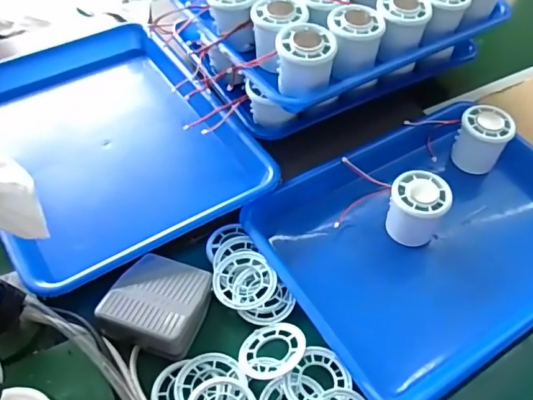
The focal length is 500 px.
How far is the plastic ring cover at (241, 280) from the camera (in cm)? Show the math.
Edge pixels: (212, 280), (278, 280)
Real size ≈ 6.0 cm
Size in pixels = 278 − 212 = 66 px
Distance from the camera = focal length × real size ÷ size in pixels = 500 × 6.0 ÷ 66 = 45.5 cm
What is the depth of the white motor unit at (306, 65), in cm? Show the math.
Edge pixels: (301, 24), (301, 98)
Real size ≈ 7.2 cm
Size in pixels = 98 − 24 = 74 px
Distance from the camera = focal length × real size ÷ size in pixels = 500 × 7.2 ÷ 74 = 48.6 cm
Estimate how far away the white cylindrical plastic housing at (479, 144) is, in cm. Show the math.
Edge pixels: (494, 106), (472, 175)
Real size ≈ 8.0 cm
Size in pixels = √((494 − 472)² + (175 − 106)²) = 72 px
Distance from the camera = focal length × real size ÷ size in pixels = 500 × 8.0 ÷ 72 = 55.6 cm
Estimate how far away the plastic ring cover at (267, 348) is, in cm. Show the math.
Edge pixels: (239, 352), (305, 352)
Real size ≈ 5.6 cm
Size in pixels = 305 − 239 = 66 px
Distance from the camera = focal length × real size ÷ size in pixels = 500 × 5.6 ÷ 66 = 42.4 cm
